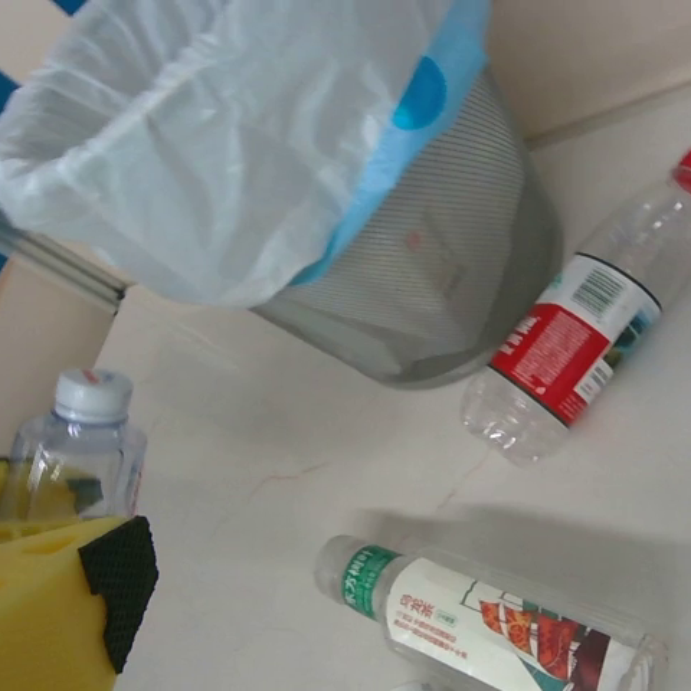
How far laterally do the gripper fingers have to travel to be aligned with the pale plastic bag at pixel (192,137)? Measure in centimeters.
8.9 cm to the left, roughly.

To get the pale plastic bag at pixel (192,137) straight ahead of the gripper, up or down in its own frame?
Go up.

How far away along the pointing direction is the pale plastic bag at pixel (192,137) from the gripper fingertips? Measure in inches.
About 6.1 in, forward only.

